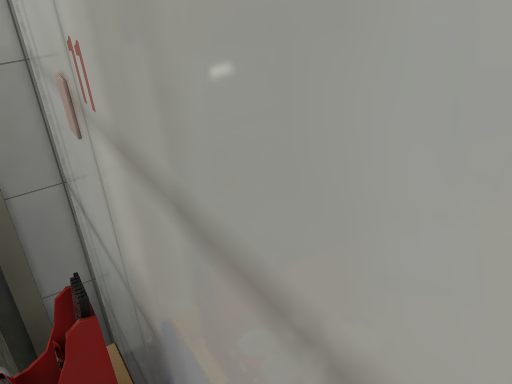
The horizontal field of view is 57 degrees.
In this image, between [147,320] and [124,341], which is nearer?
[147,320]

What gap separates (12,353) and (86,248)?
471mm

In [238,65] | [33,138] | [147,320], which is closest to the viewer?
[238,65]

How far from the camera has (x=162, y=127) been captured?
0.453 meters

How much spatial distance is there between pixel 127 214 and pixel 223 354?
0.332m

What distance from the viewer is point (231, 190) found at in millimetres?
352

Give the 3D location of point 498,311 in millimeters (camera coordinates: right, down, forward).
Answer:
(87, 43, 170)

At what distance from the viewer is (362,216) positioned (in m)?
0.223

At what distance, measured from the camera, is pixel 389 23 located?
6.80 inches

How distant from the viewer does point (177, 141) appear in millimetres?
427

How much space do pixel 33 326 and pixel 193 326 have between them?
4.356ft

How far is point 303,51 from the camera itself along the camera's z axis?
223 millimetres

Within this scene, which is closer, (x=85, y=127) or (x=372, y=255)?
(x=372, y=255)

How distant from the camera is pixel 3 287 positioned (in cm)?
160.2

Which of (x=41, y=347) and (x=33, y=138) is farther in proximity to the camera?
(x=41, y=347)

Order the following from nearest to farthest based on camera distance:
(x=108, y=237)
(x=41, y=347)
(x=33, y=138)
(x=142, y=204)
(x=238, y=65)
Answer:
(x=238, y=65) < (x=142, y=204) < (x=108, y=237) < (x=33, y=138) < (x=41, y=347)

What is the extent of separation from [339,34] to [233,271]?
25.1cm

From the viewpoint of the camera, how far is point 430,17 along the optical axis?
0.515 ft

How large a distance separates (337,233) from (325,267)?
0.030m

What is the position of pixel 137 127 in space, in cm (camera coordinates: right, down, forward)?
(-13.4, -7.3, 53.6)

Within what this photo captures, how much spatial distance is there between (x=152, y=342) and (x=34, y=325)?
3.052 feet

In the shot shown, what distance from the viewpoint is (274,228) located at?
309 millimetres

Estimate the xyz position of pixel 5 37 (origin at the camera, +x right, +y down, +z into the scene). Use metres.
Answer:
(-0.700, -0.432, 1.324)
